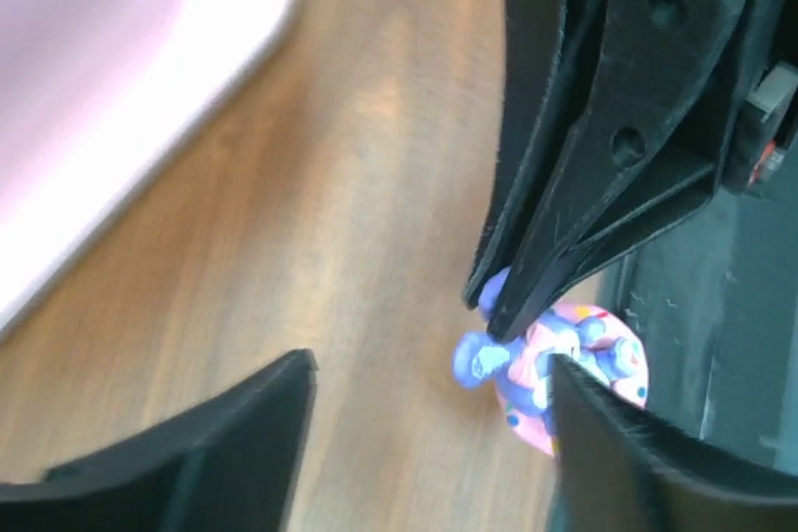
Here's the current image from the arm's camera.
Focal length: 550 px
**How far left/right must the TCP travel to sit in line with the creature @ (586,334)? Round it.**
6cm right.

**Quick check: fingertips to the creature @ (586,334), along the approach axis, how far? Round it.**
4cm.

